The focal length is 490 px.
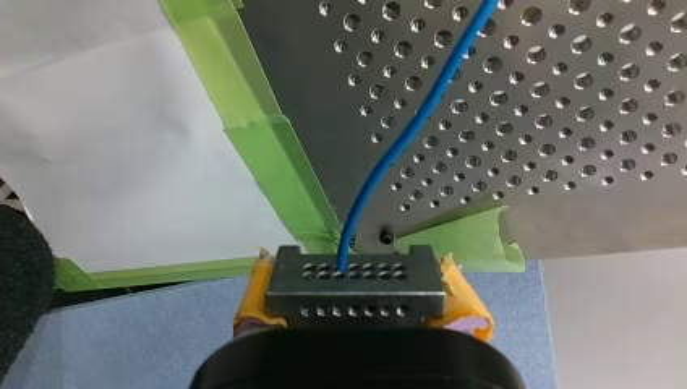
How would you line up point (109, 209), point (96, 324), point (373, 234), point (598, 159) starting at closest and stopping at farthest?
point (598, 159) < point (373, 234) < point (109, 209) < point (96, 324)

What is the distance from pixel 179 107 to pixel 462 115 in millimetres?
171

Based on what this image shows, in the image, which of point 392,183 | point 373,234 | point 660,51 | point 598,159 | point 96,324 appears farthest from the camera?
point 96,324

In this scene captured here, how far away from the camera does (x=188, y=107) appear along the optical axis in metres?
0.300

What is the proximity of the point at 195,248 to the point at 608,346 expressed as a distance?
43.8cm

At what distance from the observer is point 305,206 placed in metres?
0.347

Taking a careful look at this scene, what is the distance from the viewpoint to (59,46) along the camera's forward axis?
0.950ft

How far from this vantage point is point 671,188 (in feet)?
0.929

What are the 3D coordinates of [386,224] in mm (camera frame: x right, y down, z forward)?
(29, 12, 348)

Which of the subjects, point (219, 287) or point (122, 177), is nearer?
point (122, 177)

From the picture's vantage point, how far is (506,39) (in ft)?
0.775

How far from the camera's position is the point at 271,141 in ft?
1.010

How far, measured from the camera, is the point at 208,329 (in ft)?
1.562

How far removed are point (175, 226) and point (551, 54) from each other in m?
0.300

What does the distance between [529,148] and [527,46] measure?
0.210 feet

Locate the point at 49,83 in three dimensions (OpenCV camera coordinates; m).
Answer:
(-0.190, -0.080, 0.313)

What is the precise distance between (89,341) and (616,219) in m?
0.491

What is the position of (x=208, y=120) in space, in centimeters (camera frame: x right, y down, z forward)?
(-8.6, -5.4, 30.4)

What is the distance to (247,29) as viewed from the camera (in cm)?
25.5

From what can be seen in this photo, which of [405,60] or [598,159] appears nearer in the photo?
[405,60]

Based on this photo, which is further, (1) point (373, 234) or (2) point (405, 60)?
(1) point (373, 234)

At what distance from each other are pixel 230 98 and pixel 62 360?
39.6 cm

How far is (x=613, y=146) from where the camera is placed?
0.884ft
